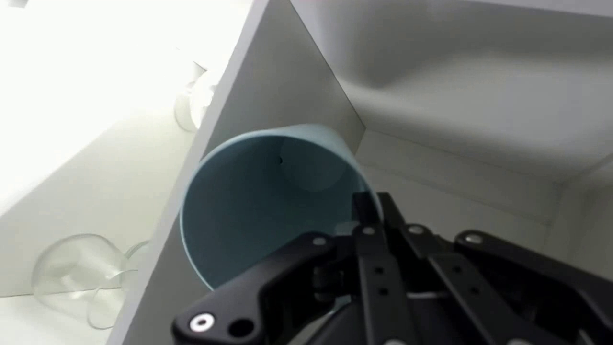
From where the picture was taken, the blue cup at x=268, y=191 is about 25 cm away.
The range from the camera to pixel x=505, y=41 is 21 cm.
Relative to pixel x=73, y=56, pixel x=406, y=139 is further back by 10 cm.
